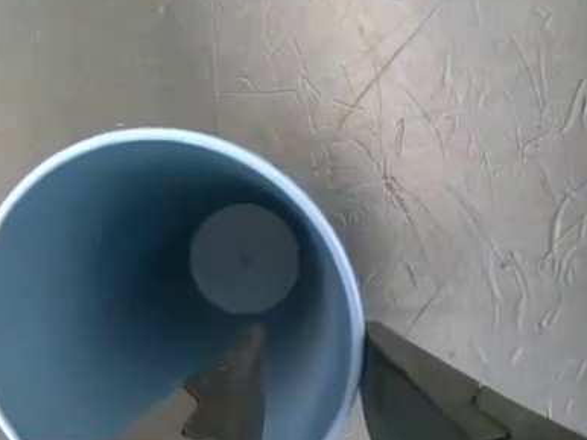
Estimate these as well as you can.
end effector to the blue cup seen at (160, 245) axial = 8.1 centimetres
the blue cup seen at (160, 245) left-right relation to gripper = left
